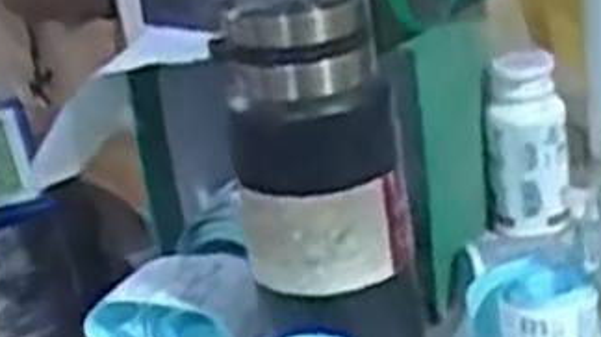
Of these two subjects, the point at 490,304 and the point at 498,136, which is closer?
the point at 490,304

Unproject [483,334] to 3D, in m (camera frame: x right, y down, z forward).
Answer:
(0.094, 0.085, 0.694)

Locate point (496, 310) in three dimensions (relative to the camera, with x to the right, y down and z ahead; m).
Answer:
(0.100, 0.073, 0.695)

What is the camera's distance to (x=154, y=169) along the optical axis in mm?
789

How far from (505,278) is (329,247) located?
0.11 meters

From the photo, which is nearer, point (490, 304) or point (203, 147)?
point (490, 304)

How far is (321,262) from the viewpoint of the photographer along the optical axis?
25.32 inches

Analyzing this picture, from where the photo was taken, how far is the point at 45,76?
154.3 centimetres

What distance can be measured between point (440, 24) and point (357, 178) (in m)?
0.11

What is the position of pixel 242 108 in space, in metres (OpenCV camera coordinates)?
(-0.026, -0.028, 0.635)

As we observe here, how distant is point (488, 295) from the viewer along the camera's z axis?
2.269 ft

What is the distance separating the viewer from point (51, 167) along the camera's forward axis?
77.7cm

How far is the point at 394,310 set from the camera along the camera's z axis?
2.200ft

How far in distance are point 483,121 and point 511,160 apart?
0.03 m

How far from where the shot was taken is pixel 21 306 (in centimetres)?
187.3

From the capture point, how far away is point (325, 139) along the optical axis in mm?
639

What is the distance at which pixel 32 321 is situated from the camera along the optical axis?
190.1cm

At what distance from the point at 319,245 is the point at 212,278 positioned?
122 millimetres

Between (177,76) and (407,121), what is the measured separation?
0.13 metres

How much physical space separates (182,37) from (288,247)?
5.61 inches
